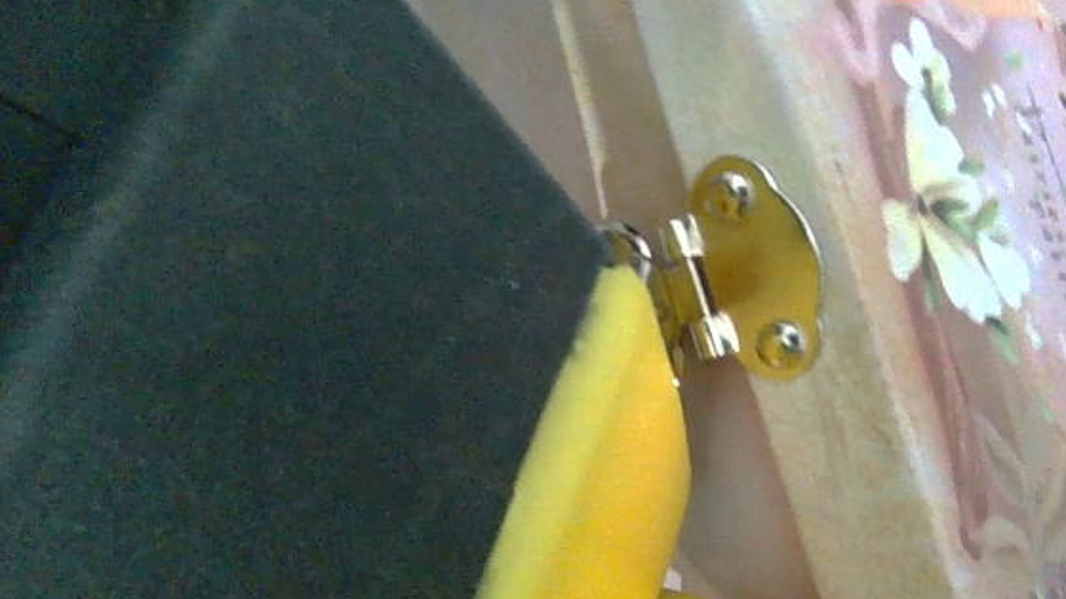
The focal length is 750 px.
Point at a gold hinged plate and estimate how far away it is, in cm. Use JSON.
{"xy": [758, 269], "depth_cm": 7.6}
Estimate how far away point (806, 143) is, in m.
0.07
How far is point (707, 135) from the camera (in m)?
0.08
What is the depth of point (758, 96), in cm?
7.4
